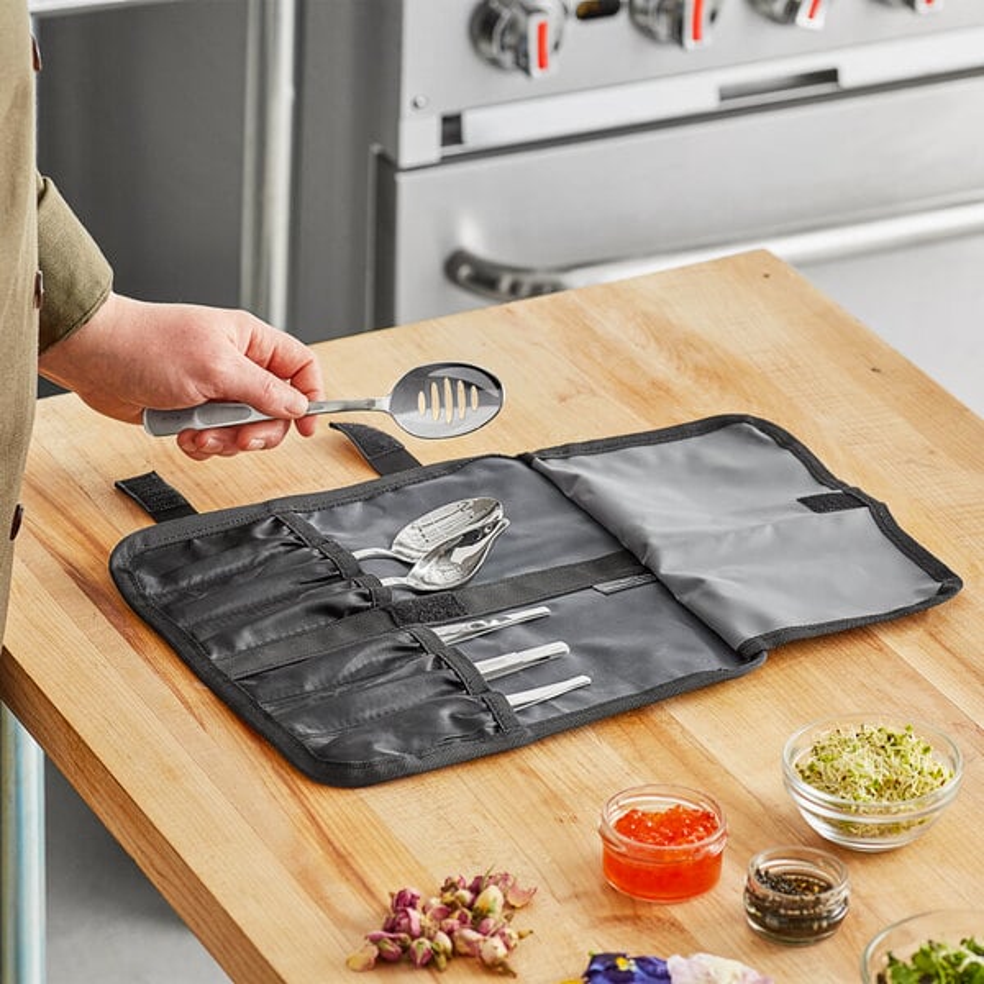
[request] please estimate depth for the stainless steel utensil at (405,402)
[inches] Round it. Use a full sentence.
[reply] The camera is separated from the stainless steel utensil at (405,402) by 72in.
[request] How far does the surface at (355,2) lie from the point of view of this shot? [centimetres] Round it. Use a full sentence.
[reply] The surface at (355,2) sits 243cm from the camera.
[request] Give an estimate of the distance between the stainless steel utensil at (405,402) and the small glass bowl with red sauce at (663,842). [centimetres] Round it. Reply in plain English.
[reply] Straight-line distance, the stainless steel utensil at (405,402) to the small glass bowl with red sauce at (663,842): 42cm.
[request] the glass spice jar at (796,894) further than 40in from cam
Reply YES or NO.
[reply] YES
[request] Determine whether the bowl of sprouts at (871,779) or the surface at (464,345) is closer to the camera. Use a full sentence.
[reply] Looking at the bowl of sprouts at (871,779) and the surface at (464,345), what sits nearer the lens is the bowl of sprouts at (871,779).
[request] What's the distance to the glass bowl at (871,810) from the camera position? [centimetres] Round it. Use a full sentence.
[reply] In this image, the depth of the glass bowl at (871,810) is roughly 153cm.
